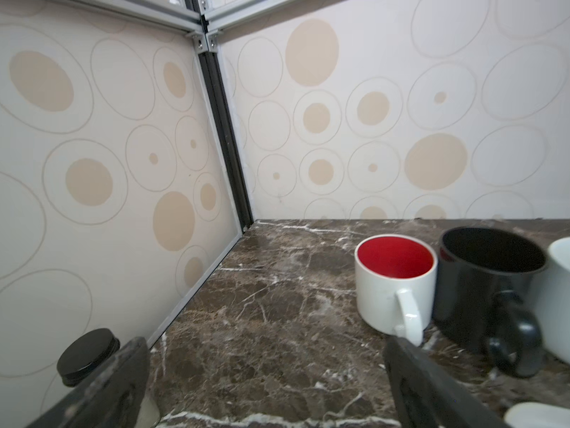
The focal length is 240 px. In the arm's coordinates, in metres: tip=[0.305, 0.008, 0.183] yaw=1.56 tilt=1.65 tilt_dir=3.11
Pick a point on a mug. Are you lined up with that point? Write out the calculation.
Mug: at (394, 259)
Where the gripper would land if lowered vertically: below the image
Offset right in the image ≈ 0.152 m
Offset up in the image ≈ 0.198 m
Image right, in the arm's axes = (cos(yaw), sin(yaw)) = (cos(1.56), sin(1.56)) = (0.011, 1.000)
Image up, in the arm's axes = (-sin(yaw), cos(yaw)) = (-1.000, 0.011)
Move = offset right * image right + offset up * image up = 0.152 * (0.011, 1.000) + 0.198 * (-1.000, 0.011) = (-0.196, 0.154) m
New position = tip + move = (0.305, 0.008) + (-0.196, 0.154) = (0.109, 0.162) m
Length of the move = sqrt((-0.196)^2 + 0.154^2) = 0.249 m
Lined up (within 0.02 m)? 0.249 >= 0.02, so no
